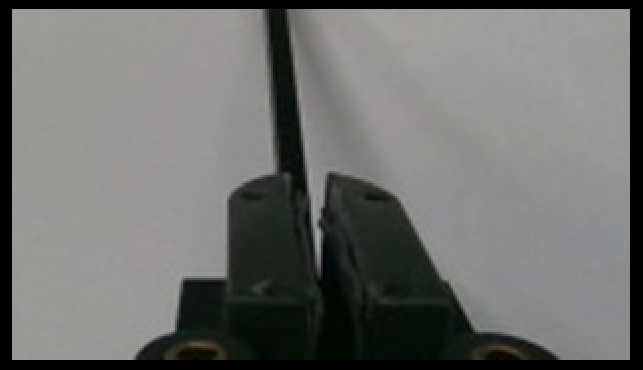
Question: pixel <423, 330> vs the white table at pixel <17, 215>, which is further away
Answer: The white table at pixel <17, 215>.

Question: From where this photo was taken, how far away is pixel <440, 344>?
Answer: 2.9 inches.

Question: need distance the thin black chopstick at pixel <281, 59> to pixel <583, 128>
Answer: 2.8 inches.

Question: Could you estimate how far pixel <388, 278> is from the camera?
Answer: 3.1 inches.

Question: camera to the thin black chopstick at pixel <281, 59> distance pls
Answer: 7.4 inches.

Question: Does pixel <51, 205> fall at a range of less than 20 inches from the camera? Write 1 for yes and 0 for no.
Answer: 1

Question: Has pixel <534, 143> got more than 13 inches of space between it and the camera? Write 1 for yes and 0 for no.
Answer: 0

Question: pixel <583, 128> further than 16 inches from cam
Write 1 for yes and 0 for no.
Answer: 0

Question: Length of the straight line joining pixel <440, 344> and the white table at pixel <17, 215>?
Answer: 5.4 inches.

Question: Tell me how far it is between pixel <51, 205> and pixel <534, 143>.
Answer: 4.6 inches.

